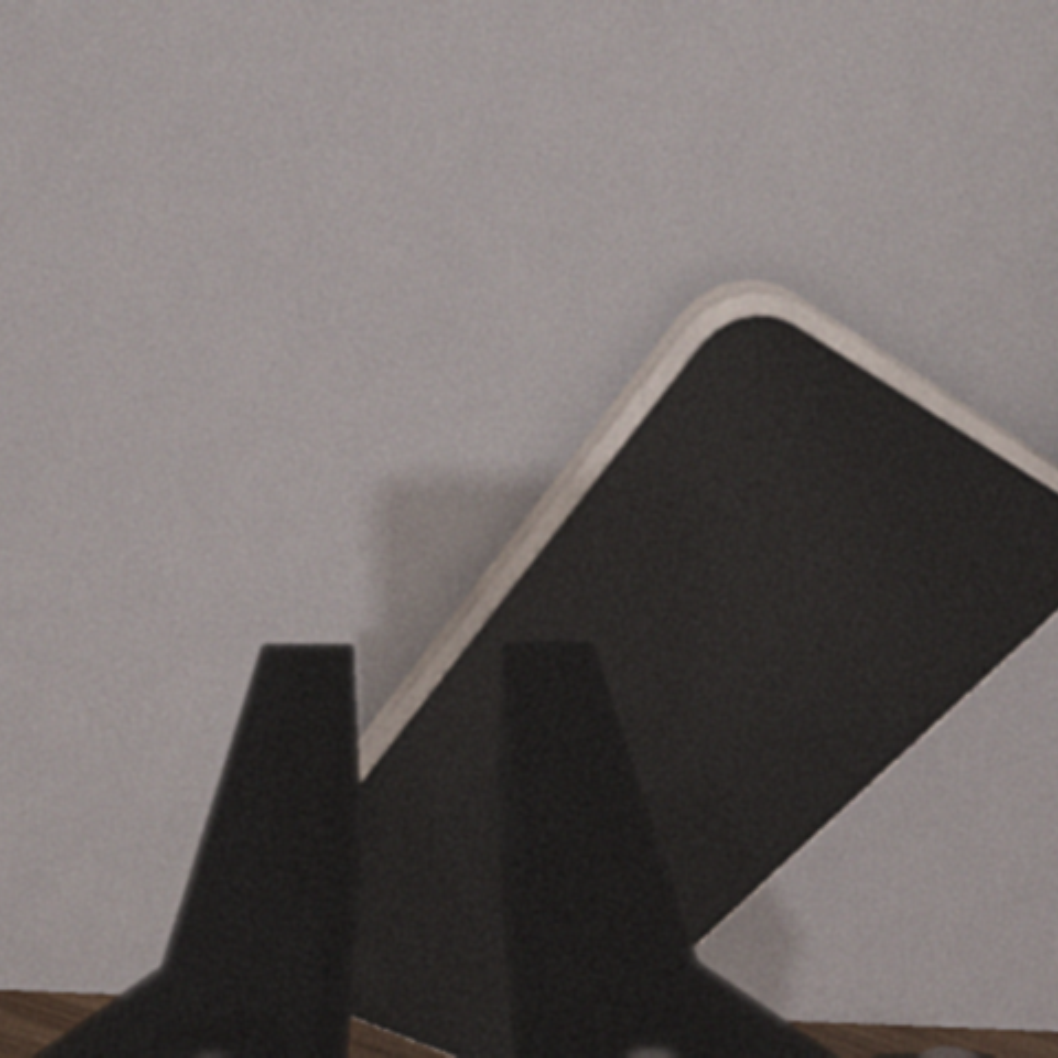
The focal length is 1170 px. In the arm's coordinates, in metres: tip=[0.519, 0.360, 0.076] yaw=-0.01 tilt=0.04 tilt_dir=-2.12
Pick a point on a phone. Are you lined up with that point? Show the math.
Phone: pixel (728, 629)
Where the gripper would land: (434, 427)
Error right in the picture: about 0.040 m
Error up in the picture: about -0.027 m
Picture right, in the arm's axes = (cos(yaw), sin(yaw)) = (cos(-0.01), sin(-0.01)) = (1.000, -0.010)
Picture up, in the arm's axes = (-sin(yaw), cos(yaw)) = (0.010, 1.000)
Move = error right * picture right + error up * picture up = 0.040 * (1.000, -0.010) + (-0.027) * (0.010, 1.000) = (0.040, -0.027) m
Goal = tip + move = (0.519, 0.360) + (0.040, -0.027) = (0.559, 0.333) m
Length of the move = sqrt(0.040^2 + (-0.027)^2) = 0.048 m
Lined up (within 0.02 m)? 0.048 >= 0.02, so no
